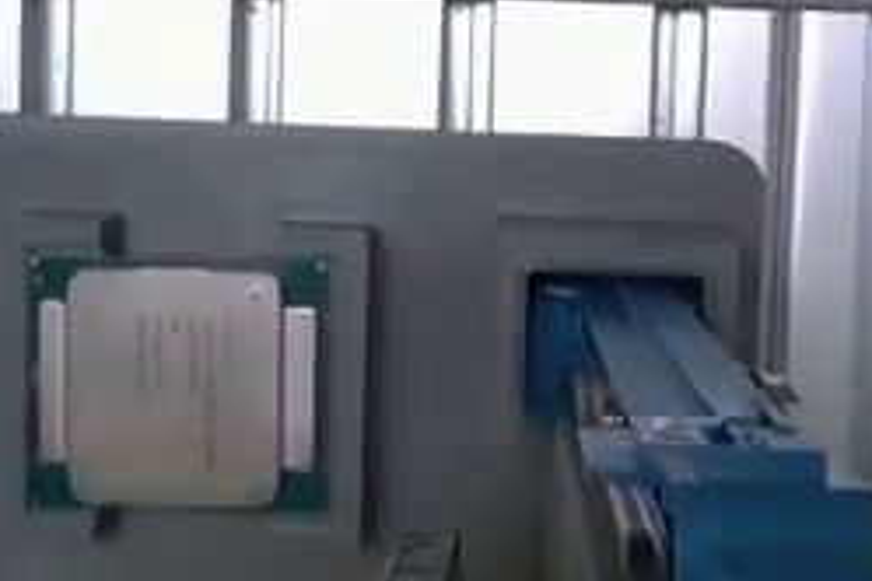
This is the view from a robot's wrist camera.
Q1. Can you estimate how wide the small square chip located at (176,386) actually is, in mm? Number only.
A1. 50

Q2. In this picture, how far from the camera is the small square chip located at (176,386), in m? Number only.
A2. 0.239

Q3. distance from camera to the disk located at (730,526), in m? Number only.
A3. 0.119

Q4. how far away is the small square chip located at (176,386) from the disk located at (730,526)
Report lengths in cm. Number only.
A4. 14.5

